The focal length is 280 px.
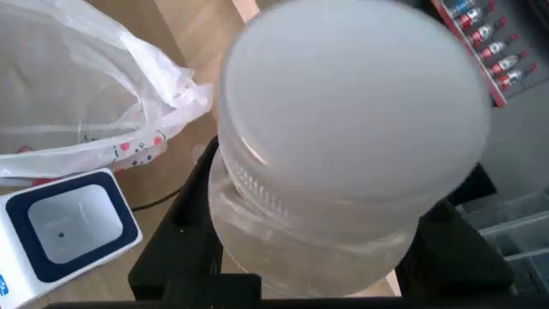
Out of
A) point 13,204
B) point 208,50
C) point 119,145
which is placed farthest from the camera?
point 208,50

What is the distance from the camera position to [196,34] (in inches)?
20.25

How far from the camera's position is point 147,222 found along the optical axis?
0.370 meters

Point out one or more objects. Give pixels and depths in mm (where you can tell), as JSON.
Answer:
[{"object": "jar", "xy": [343, 154]}, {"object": "bag", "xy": [76, 94], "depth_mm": 346}, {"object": "scanner", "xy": [69, 223], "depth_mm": 253}]

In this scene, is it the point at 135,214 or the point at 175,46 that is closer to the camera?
the point at 135,214

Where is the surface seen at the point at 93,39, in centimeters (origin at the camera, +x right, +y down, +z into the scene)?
(-22.3, -14.2, 34.3)

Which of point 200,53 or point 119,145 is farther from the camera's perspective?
point 200,53

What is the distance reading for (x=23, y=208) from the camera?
0.774 ft

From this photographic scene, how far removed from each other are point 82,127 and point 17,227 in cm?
14.9

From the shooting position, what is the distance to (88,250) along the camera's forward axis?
25.4 cm

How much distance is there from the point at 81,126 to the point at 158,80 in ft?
0.357

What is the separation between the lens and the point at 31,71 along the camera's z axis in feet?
1.057

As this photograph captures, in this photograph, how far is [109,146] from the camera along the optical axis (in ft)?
0.969

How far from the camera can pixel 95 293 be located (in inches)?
11.62

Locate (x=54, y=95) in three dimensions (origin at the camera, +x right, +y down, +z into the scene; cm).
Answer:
(-26.3, -7.0, 33.2)

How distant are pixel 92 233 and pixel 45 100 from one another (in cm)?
17.9

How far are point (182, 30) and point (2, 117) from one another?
1.082 feet

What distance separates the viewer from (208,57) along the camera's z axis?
510 millimetres
